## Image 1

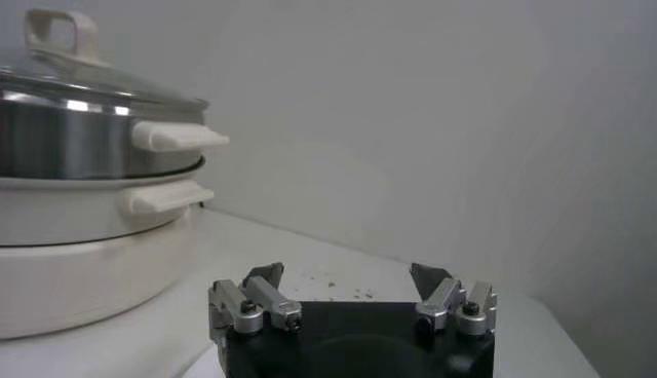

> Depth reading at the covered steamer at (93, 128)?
269 mm.
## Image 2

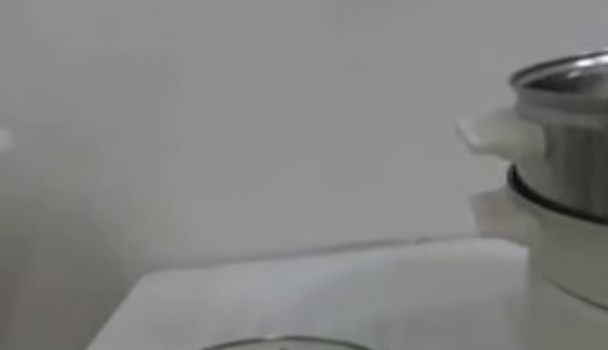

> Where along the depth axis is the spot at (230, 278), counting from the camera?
738 mm.
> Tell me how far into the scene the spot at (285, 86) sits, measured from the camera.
741 mm.
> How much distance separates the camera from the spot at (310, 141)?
754 mm.
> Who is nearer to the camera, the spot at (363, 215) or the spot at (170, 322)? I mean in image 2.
The spot at (170, 322).
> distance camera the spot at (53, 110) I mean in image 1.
249 mm.
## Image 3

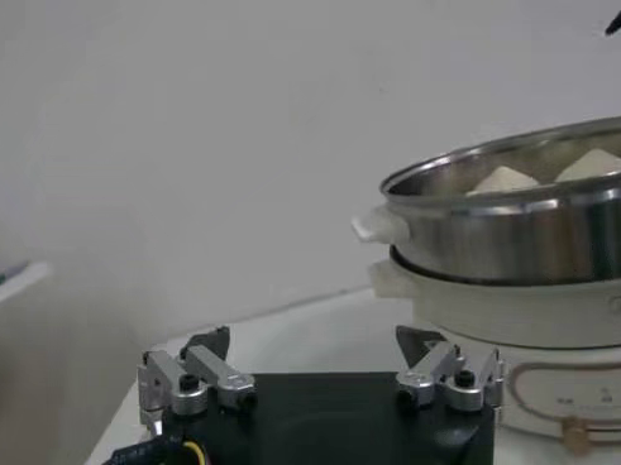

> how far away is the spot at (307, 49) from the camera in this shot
665 mm.
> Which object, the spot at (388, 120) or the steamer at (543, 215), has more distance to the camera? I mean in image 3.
The spot at (388, 120).
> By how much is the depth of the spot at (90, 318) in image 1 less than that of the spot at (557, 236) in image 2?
70 mm.
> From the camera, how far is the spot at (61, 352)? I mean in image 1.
289 mm.
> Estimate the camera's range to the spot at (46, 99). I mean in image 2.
767 mm.
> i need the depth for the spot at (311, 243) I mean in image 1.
611 mm.
